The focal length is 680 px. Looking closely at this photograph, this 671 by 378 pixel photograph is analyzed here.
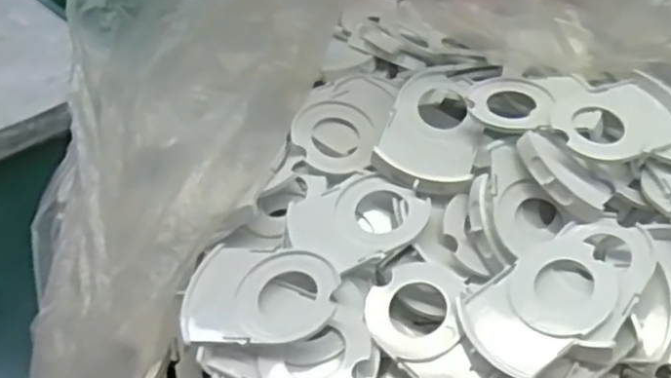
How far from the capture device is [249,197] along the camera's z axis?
396mm

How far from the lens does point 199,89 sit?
45.0 cm

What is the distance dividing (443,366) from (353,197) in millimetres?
107

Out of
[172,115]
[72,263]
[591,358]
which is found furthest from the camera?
[172,115]

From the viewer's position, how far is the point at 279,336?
334 mm

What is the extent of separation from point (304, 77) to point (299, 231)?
108 millimetres

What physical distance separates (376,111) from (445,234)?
10.8 centimetres

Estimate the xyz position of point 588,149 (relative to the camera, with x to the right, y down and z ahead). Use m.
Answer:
(0.135, -0.021, 0.350)

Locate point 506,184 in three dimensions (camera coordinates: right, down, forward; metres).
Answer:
(0.093, -0.002, 0.361)

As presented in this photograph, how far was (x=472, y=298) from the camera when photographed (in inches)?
13.39

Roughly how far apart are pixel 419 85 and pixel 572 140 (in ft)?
0.325

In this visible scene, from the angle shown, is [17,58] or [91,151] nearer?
[91,151]

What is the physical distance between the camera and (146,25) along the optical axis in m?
0.442

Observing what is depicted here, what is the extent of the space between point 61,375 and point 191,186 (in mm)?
108

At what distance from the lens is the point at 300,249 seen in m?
0.365

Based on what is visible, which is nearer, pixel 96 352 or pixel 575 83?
pixel 96 352

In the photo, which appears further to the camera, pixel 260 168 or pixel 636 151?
pixel 260 168

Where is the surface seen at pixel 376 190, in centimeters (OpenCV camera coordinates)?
(2.4, 0.1, 39.1)

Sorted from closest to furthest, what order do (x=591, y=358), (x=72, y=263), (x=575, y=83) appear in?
(x=591, y=358)
(x=72, y=263)
(x=575, y=83)

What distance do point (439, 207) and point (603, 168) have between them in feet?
0.307

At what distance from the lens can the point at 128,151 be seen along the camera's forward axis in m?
0.411

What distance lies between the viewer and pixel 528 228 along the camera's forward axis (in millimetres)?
356

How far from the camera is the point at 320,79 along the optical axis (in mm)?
450
